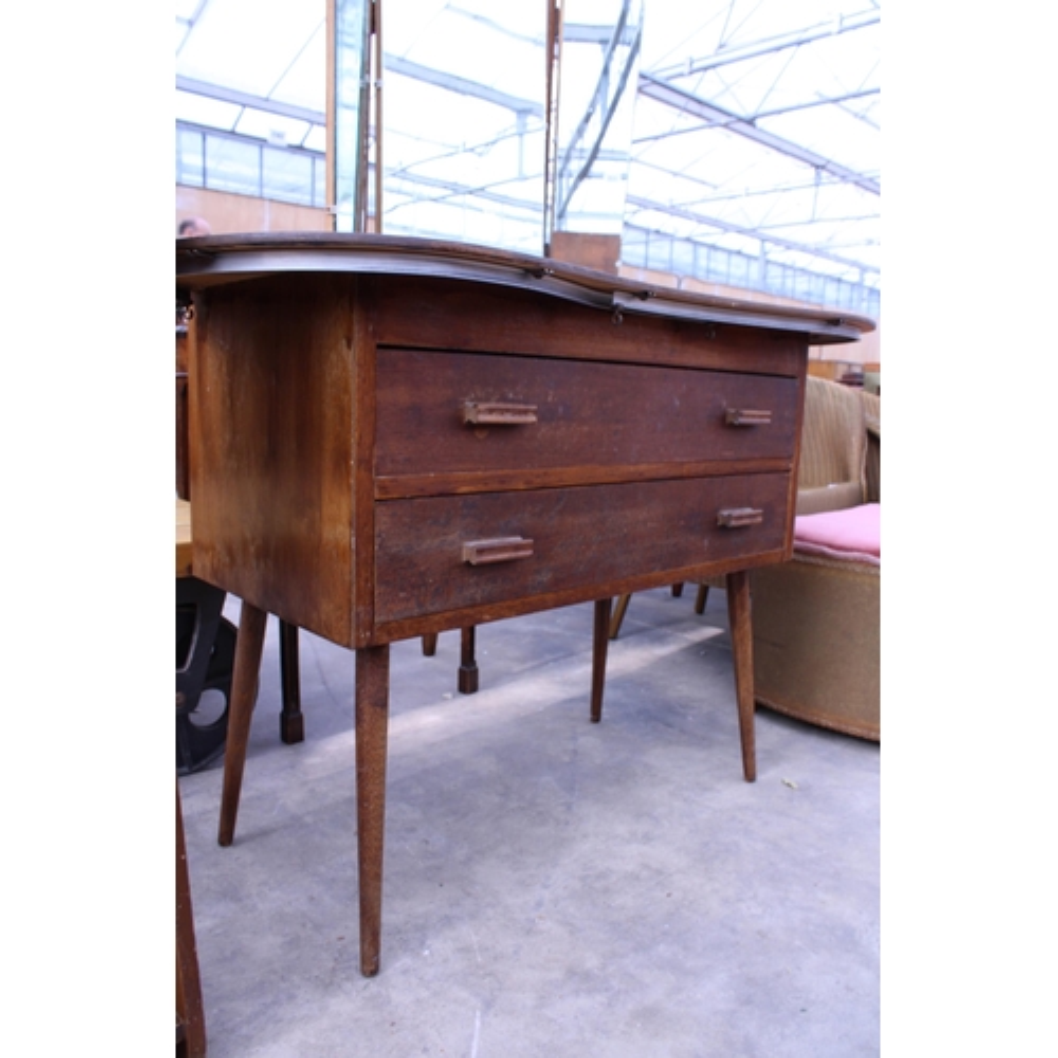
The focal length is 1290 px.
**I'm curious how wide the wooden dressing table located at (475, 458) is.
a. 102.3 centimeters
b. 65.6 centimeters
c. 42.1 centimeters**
a

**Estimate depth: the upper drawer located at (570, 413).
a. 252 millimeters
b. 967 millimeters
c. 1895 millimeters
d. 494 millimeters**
c

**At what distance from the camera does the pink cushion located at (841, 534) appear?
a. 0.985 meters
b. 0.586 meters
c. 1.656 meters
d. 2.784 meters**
d

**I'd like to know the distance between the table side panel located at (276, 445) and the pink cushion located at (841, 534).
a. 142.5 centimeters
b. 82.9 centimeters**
a

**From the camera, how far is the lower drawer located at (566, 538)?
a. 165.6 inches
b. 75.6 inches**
b

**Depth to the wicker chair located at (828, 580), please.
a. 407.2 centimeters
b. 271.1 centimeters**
b

